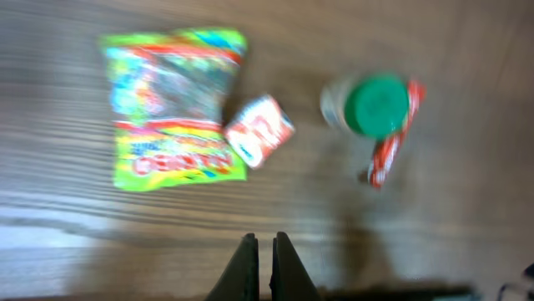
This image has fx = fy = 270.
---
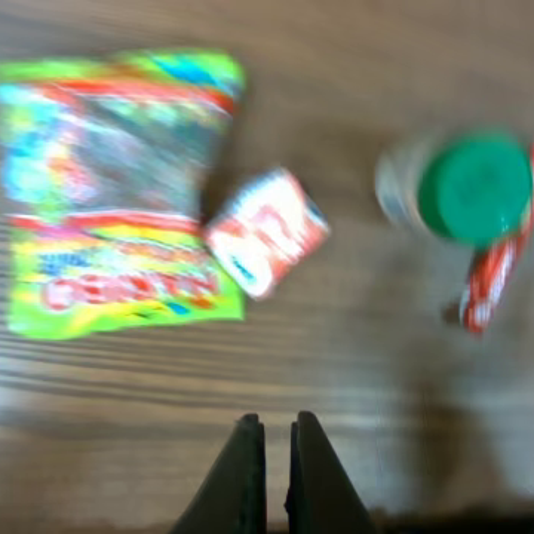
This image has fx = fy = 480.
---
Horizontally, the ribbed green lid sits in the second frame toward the right.
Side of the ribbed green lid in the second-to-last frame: right.
